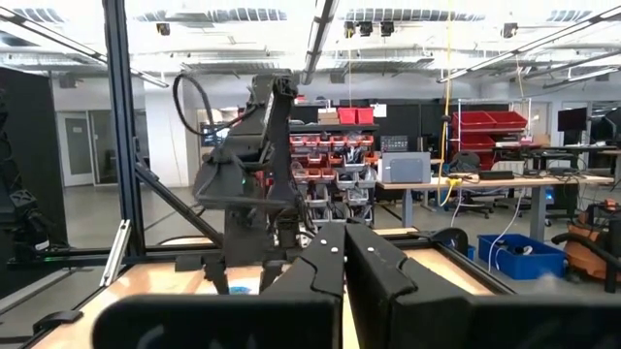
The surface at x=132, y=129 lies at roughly 70 centimeters from the camera.
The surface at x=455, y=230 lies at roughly 77 centimeters from the camera.
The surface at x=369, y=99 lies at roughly 469 centimeters from the camera.
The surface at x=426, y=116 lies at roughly 369 centimeters from the camera.
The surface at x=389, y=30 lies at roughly 394 centimeters from the camera.
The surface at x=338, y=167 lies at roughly 231 centimeters from the camera.
